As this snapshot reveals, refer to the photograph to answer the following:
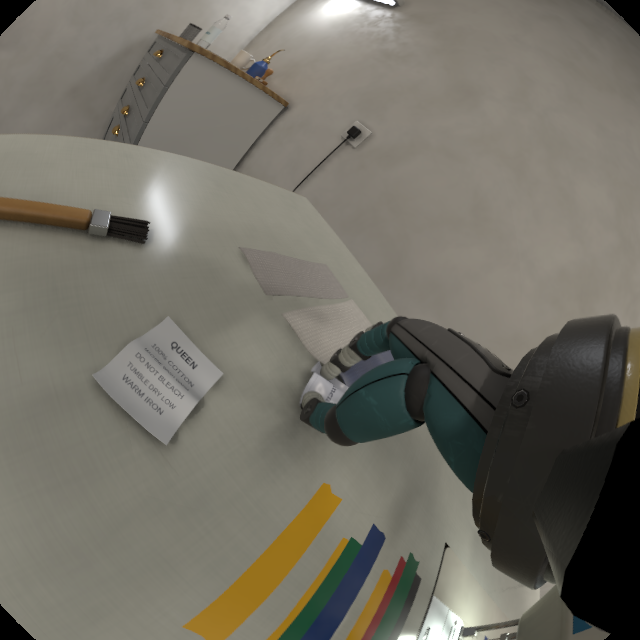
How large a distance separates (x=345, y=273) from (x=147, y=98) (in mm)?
1000

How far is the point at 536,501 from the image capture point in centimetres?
2.1

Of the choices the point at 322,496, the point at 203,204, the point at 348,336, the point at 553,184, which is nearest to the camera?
the point at 322,496

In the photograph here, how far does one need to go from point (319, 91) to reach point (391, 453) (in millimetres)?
1170

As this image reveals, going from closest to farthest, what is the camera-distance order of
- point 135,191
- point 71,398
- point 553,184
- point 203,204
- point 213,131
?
point 71,398, point 135,191, point 203,204, point 553,184, point 213,131

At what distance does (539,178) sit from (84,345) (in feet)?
3.13

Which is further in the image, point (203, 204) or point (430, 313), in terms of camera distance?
point (430, 313)

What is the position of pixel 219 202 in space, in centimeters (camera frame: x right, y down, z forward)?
(-9.5, -11.1, 21.4)

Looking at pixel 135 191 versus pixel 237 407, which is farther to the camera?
pixel 135 191

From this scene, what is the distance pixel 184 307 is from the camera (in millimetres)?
127

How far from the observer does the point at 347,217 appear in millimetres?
812

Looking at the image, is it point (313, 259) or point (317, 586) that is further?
point (313, 259)

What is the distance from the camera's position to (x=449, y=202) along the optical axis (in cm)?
64.7

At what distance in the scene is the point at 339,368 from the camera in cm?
16.7

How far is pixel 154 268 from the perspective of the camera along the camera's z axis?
0.12m

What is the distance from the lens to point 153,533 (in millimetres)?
55

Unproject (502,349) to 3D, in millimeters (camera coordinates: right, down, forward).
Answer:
(553, 89, 643)

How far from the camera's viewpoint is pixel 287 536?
8.8 cm

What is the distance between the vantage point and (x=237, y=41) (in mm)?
793

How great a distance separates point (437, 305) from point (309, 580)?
0.76 meters

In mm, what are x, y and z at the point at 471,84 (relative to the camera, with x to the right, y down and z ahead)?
(504, -784, 492)

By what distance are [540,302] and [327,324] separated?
0.73 meters

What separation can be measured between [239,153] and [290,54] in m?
0.60
